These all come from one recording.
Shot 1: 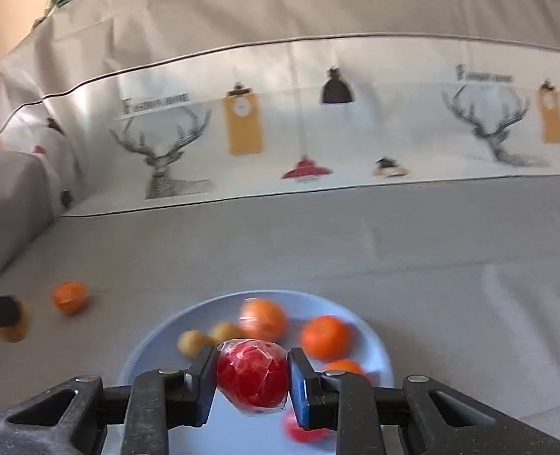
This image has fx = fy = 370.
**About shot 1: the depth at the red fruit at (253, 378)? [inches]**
4.7

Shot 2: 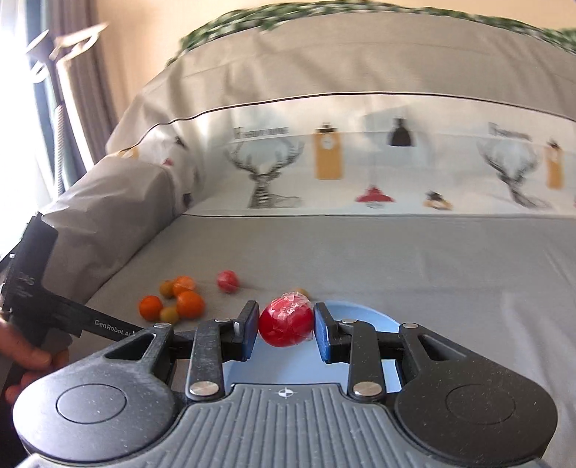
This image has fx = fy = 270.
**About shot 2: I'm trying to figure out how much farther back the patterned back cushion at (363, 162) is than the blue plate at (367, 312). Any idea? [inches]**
11.5

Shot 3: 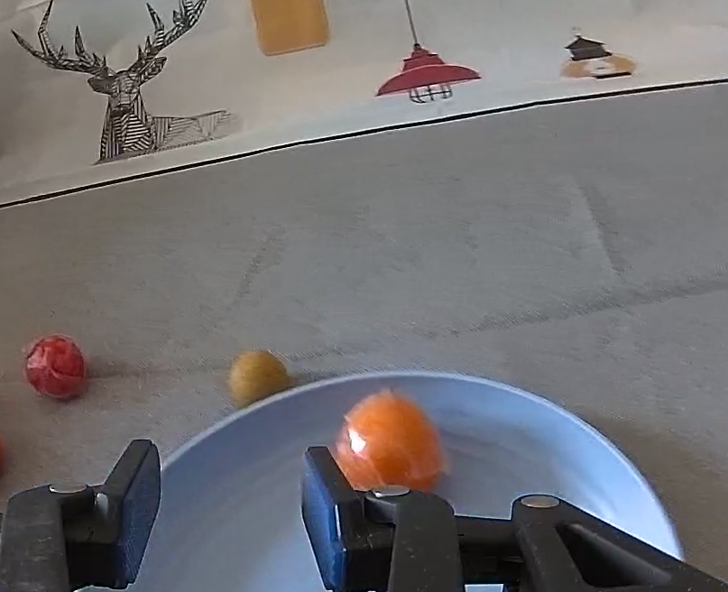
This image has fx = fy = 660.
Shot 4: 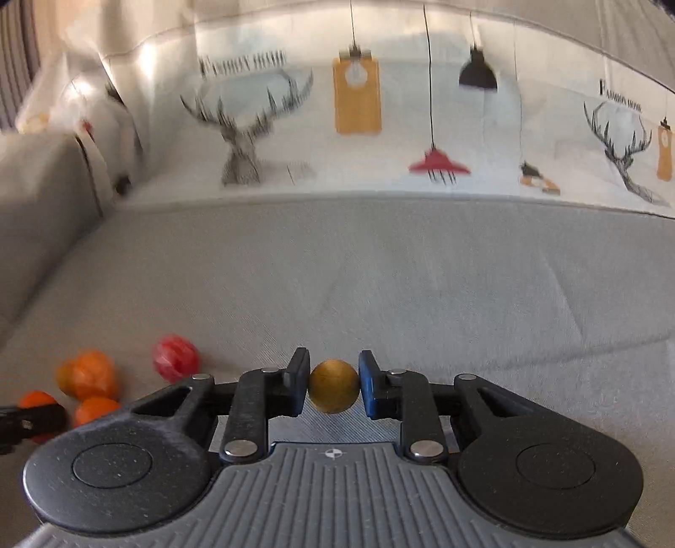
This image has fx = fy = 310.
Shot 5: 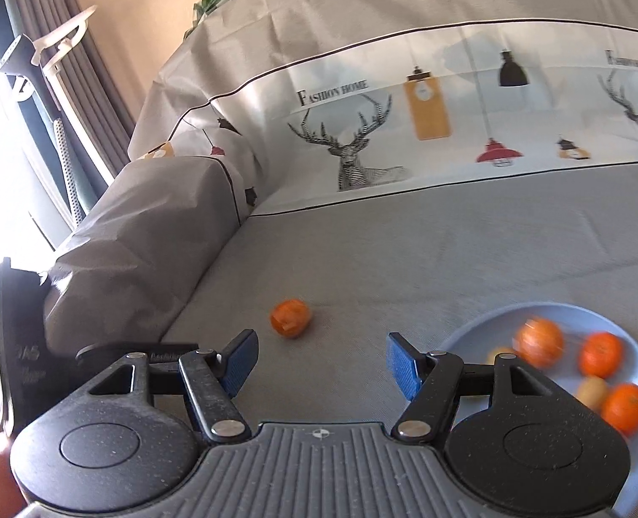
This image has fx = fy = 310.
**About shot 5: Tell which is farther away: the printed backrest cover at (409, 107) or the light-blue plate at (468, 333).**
printed backrest cover

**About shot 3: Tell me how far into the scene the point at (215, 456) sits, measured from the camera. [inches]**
9.7

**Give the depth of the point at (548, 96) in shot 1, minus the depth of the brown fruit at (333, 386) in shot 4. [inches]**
18.1

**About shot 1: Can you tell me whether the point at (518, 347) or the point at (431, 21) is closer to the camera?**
point at (518, 347)

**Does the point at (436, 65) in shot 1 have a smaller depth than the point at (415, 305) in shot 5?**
No.

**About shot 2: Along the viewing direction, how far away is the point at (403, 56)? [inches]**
19.1

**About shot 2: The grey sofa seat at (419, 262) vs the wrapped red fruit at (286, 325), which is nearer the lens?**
wrapped red fruit

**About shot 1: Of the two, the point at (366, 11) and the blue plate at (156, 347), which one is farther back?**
point at (366, 11)

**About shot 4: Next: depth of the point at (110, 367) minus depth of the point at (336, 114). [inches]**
-8.1

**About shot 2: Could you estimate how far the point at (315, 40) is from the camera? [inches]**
20.6

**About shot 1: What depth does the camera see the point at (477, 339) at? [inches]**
11.2

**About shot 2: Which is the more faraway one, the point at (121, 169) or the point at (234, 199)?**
point at (234, 199)

